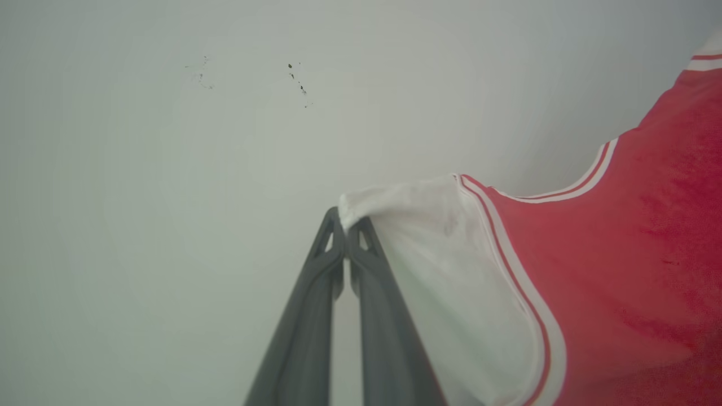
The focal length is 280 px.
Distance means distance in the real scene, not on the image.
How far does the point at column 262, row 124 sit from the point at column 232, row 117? Around 43 millimetres, point to point.
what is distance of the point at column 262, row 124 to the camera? Its depth is about 428 millimetres.
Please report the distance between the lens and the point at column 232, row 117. Depth: 415 millimetres.
